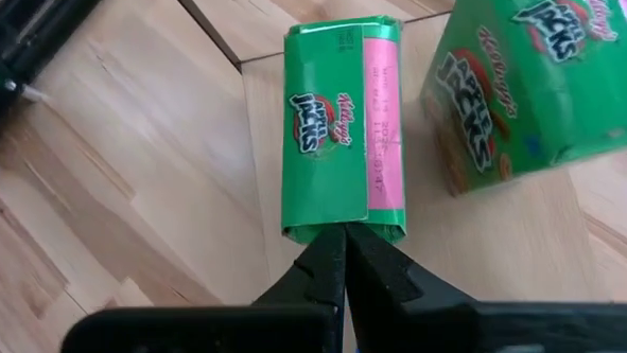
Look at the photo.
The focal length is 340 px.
<question>Figure out whether the surface at (302,5) or the surface at (524,131) is nearer the camera.</question>
<answer>the surface at (524,131)</answer>
<question>Please report the distance between the lens and the end green box near (340,133). (in centimetres)</question>
<answer>about 11.0 centimeters</answer>
<question>How far is the surface at (0,328) from the end green box near (340,133), in centimetres?</question>
<answer>about 39.3 centimeters</answer>
<question>By how much does the camera's distance to the surface at (279,172) exceed its distance to the surface at (620,105), in centimetres?</question>
<answer>about 15.0 centimeters</answer>
